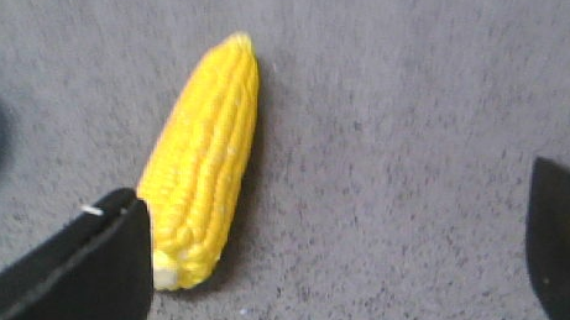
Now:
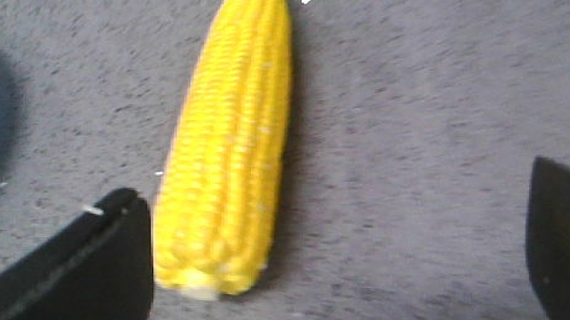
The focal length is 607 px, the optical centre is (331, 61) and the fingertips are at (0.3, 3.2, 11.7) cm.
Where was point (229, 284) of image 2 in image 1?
[186, 274]
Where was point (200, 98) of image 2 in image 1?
[179, 121]
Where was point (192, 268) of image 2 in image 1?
[158, 250]
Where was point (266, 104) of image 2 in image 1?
[234, 132]
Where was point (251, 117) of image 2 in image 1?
[221, 141]
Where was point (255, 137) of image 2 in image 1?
[222, 155]
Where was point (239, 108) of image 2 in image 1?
[211, 131]
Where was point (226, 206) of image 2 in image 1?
[193, 202]
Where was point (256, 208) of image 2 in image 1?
[217, 208]
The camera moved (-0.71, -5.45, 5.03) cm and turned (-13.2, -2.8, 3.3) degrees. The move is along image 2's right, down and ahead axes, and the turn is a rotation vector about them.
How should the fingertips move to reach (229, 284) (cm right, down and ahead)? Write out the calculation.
Match in image 1: (186, 274)
Lens distortion: small
With the camera's turn undone = (186, 274) rotated by (13.2, 2.8, -3.3) degrees = (232, 132)
Parallax in y = 132 - 284 = -152 px
Pixels from centre = 132 - 61 = 71 px
Depth = (focal length * move down - pixels from centre * move ahead) / parallax = (607 * (-5.45) - 71 * 5.03) / (-152) = (-3308.15 - 357.13) / (-152) = -3665.28 / (-152) = 24.1 cm
Right of the camera = (x - centre x) * depth / focal length = (229 - 331) * 24.1 / 607 = -4.0 cm
Down from the camera = (y - centre y) * depth / focal length = (284 - 61) * 24.1 / 607 = 8.9 cm
From the fingertips = (right, down, depth) - fingertips = (-4.0, 8.9, 24.1) - (0.3, 3.2, 11.7) = (-4.3, 5.7, 12.4) cm
If I closed now, would that point be between the fingertips? no
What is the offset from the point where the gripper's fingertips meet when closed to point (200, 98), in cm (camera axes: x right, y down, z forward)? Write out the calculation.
Match in image 1: (179, 121)
Lens distortion: small
With the camera's turn undone = (179, 121) rotated by (13.2, 2.8, -3.3) degrees = (210, -12)
Parallax in y = -12 - 98 = -110 px
Pixels from centre = -12 - 61 = -73 px
Depth = (focal length * move down - pixels from centre * move ahead) / parallax = (607 * (-5.45) - (-73) * 5.03) / (-110) = (-3308.15 - (-367.19)) / (-110) = -2940.96 / (-110) = 26.7 cm
Right of the camera = (x - centre x) * depth / focal length = (200 - 331) * 26.7 / 607 = -5.8 cm
Down from the camera = (y - centre y) * depth / focal length = (98 - 61) * 26.7 / 607 = 1.6 cm
From the fingertips = (right, down, depth) - fingertips = (-5.8, 1.6, 26.7) - (0.3, 3.2, 11.7) = (-6.1, -1.6, 15.0) cm
If I closed now, would that point be between the fingertips? no
